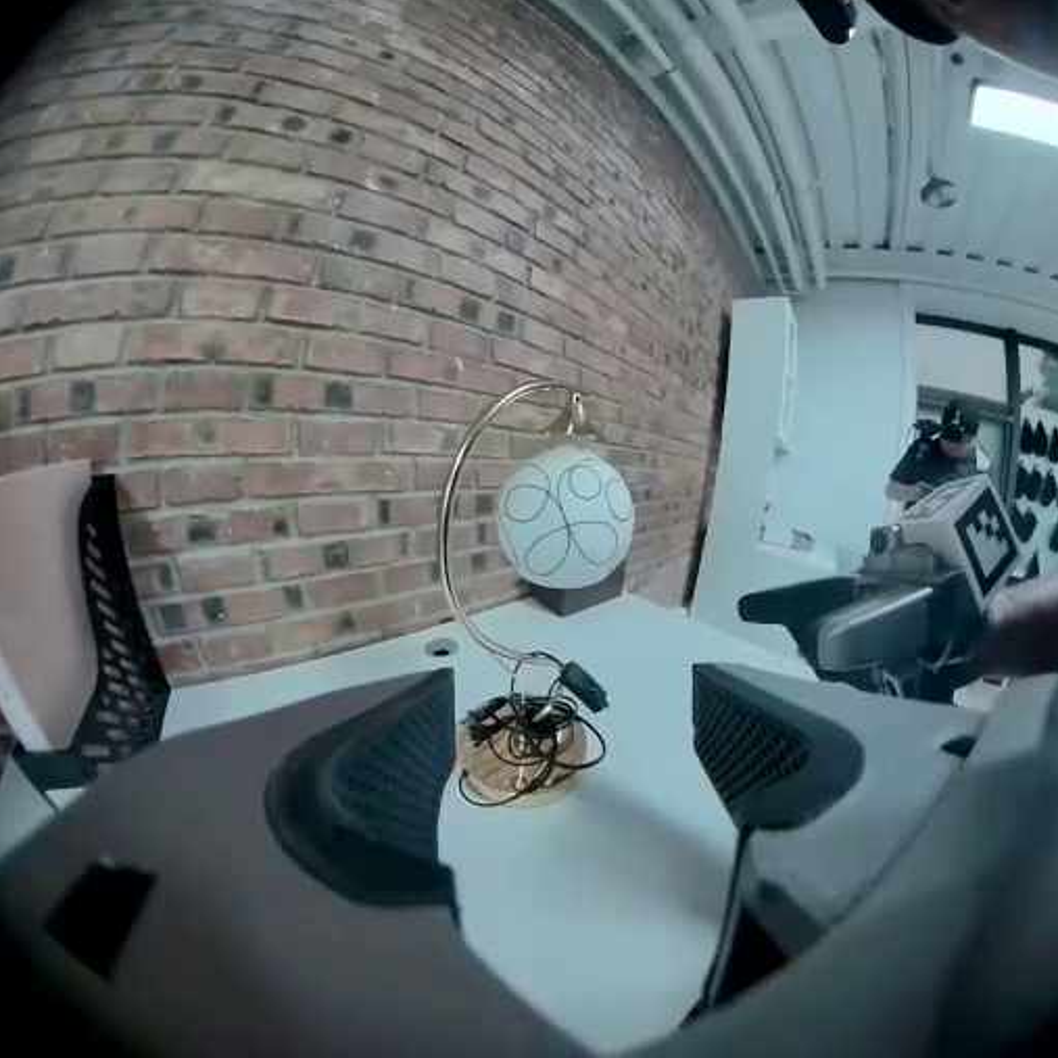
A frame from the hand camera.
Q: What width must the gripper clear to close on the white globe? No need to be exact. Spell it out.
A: twelve centimetres
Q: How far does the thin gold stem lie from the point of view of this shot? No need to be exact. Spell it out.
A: twenty centimetres
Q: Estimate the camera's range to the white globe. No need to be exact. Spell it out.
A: twenty-five centimetres
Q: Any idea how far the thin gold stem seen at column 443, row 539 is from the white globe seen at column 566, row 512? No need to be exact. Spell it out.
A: nine centimetres
